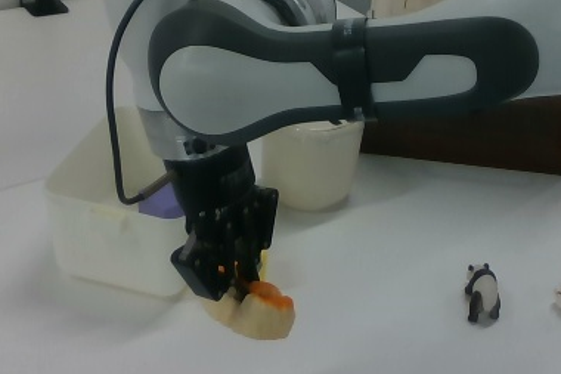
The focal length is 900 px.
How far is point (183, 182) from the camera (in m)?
0.766
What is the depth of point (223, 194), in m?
0.768
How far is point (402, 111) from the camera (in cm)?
58.0
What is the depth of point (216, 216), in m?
0.796
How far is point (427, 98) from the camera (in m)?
0.570
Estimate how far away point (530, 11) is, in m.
0.548
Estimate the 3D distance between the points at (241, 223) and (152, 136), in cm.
12.9
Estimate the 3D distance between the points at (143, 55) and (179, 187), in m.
0.129
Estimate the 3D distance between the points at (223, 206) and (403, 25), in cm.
27.5
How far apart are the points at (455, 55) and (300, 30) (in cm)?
10.1
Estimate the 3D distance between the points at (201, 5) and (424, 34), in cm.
15.4
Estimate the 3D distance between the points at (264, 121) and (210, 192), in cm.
17.8
